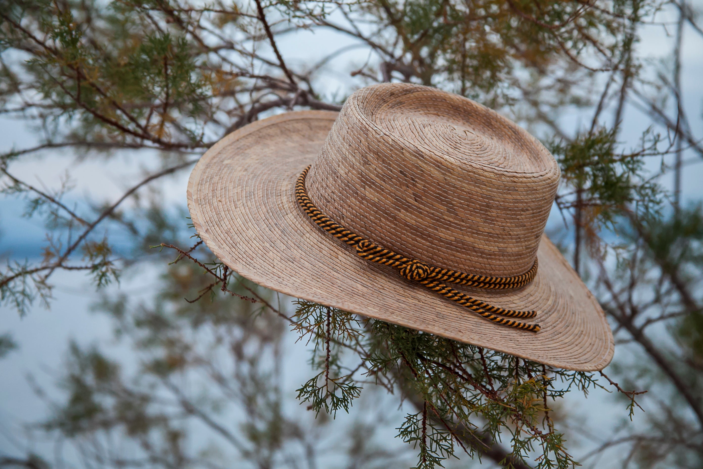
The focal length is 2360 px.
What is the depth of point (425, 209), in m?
1.717
